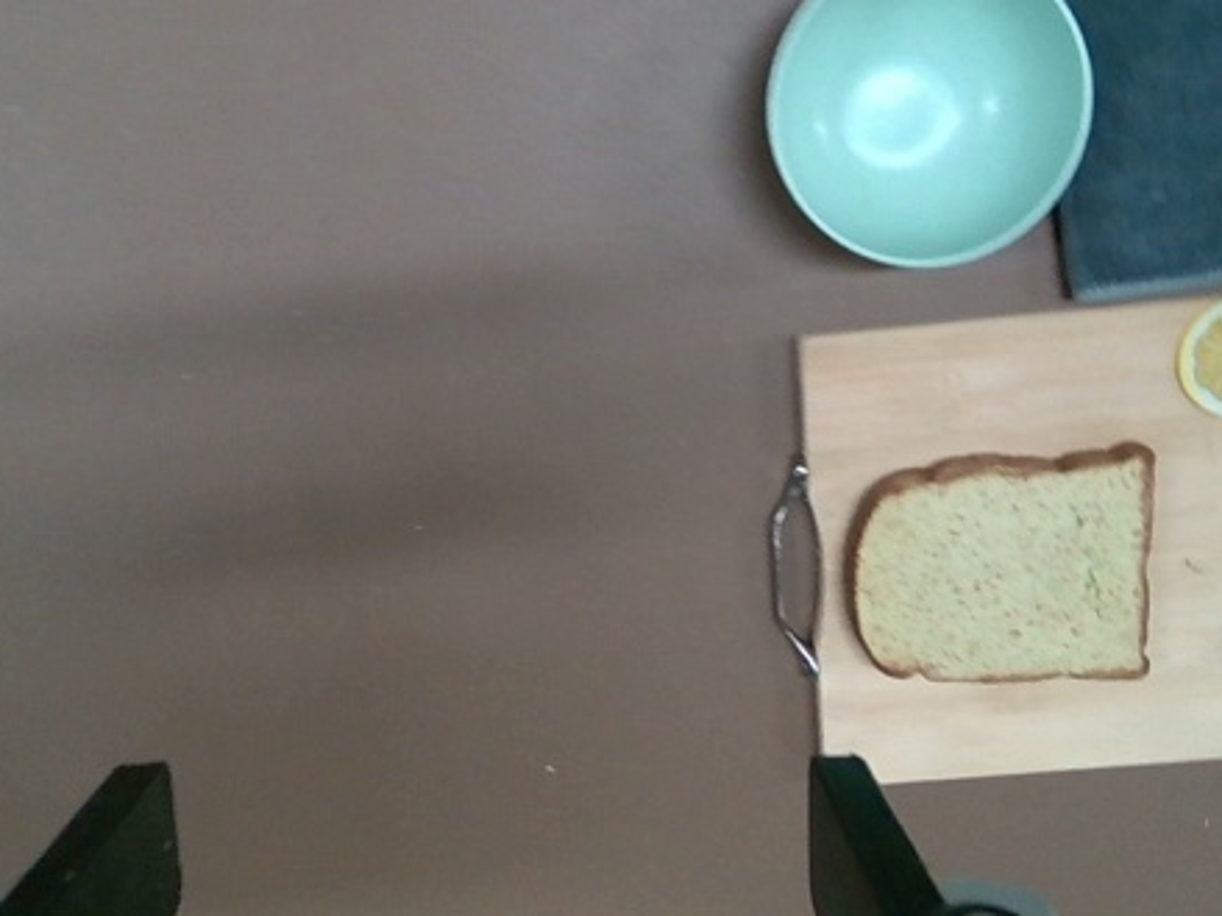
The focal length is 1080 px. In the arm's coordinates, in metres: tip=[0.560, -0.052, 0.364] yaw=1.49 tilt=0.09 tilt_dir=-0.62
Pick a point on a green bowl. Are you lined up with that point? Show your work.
Green bowl: at (928, 107)
Spot straight below the gripper: (572, 358)
Offset right in the picture ≈ 0.162 m
Offset up in the picture ≈ 0.116 m
Picture right, in the arm's axes = (cos(yaw), sin(yaw)) = (cos(1.49), sin(1.49)) = (0.081, 0.997)
Picture up, in the arm's axes = (-sin(yaw), cos(yaw)) = (-0.997, 0.081)
Move = offset right × picture right + offset up × picture up = 0.162 × (0.081, 0.997) + 0.116 × (-0.997, 0.081) = (-0.103, 0.171) m
New position = tip + move = (0.560, -0.052) + (-0.103, 0.171) = (0.457, 0.119) m
Distance to move = √((-0.103)² + 0.171²) = 0.200 m
Lined up (within 0.02 m)? 0.200 ≥ 0.02, so no
